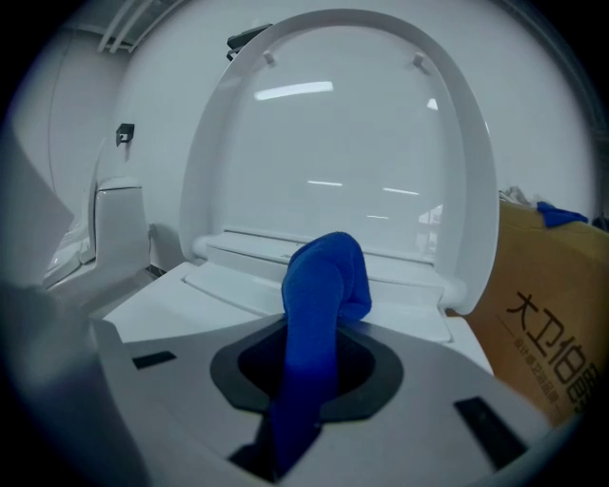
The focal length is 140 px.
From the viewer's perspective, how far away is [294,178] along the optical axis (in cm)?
17.4

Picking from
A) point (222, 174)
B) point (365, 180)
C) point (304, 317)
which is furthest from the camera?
point (222, 174)

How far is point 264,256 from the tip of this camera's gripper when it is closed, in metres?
0.077

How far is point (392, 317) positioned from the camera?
0.386 ft

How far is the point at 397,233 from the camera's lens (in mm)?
156

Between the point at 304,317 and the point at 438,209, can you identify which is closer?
the point at 304,317

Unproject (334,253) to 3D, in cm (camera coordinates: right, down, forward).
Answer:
(1.8, 0.6, 9.7)

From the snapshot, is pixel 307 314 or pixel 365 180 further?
pixel 365 180

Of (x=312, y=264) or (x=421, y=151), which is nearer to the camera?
(x=312, y=264)

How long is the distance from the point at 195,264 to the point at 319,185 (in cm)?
20.3

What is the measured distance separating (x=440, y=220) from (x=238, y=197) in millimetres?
275

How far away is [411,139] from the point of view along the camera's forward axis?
13.2 cm

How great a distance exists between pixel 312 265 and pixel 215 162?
8.76 inches

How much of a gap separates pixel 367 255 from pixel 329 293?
9.9 centimetres

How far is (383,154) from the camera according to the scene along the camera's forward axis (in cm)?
14.5

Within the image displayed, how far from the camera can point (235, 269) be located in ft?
0.550

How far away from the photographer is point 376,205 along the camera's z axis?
157 millimetres

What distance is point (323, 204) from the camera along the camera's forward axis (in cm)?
17.1

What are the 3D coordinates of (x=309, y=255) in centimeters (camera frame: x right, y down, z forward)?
(0.1, 0.7, 9.6)

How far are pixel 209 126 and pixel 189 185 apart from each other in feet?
0.311

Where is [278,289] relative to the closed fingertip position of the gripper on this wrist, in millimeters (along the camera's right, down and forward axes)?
(-25, -5, 42)

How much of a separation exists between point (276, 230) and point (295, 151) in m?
0.108

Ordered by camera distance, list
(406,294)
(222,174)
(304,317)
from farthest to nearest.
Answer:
(222,174) > (406,294) > (304,317)

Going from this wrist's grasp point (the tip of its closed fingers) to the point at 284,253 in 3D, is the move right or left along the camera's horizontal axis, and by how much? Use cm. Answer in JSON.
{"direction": "left", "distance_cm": 2.0}

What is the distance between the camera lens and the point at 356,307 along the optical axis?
0.357ft

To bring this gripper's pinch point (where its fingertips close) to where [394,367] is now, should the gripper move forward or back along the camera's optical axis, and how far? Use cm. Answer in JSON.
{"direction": "back", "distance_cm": 6.7}

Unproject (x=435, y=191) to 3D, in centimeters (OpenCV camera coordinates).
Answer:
(15.6, -6.5, 13.6)
